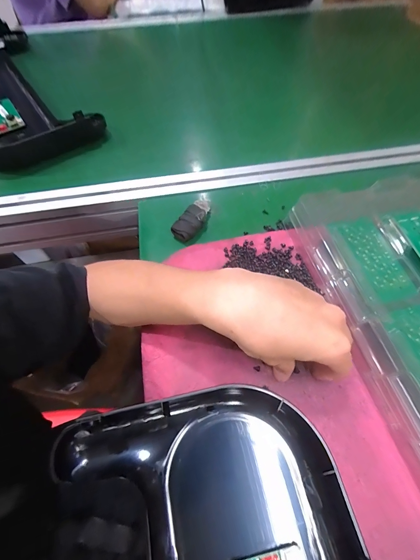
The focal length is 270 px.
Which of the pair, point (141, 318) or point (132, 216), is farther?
point (132, 216)

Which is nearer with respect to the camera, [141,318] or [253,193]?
[141,318]

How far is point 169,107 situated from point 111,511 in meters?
0.91

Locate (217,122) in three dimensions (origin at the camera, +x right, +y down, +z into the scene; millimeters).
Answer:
(27, -566, 968)

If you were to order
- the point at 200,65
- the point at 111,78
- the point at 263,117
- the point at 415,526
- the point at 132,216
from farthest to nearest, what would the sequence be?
the point at 263,117
the point at 200,65
the point at 111,78
the point at 132,216
the point at 415,526

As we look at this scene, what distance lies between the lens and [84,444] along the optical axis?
0.22m

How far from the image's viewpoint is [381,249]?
11.92 inches

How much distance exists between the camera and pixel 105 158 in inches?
19.01

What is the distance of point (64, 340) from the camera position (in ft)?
0.89

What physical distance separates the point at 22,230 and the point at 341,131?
3.981ft

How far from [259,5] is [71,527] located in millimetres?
1177

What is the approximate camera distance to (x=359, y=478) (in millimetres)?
225

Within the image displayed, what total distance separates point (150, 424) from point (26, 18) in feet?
4.77

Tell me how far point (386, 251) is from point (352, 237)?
1.55 inches

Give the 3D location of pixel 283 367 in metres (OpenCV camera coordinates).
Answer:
(0.067, 0.080, 0.244)

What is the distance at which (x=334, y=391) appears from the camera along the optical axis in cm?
25.8

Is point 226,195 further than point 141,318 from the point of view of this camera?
Yes

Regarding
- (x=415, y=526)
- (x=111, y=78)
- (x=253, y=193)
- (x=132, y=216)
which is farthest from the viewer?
(x=111, y=78)

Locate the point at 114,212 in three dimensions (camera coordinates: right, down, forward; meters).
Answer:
(-0.148, -0.104, 0.415)

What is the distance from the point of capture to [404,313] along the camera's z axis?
0.868 ft

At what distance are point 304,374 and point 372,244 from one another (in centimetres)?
16.6

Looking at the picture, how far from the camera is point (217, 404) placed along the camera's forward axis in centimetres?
24.3

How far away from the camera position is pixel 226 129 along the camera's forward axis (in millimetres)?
1006
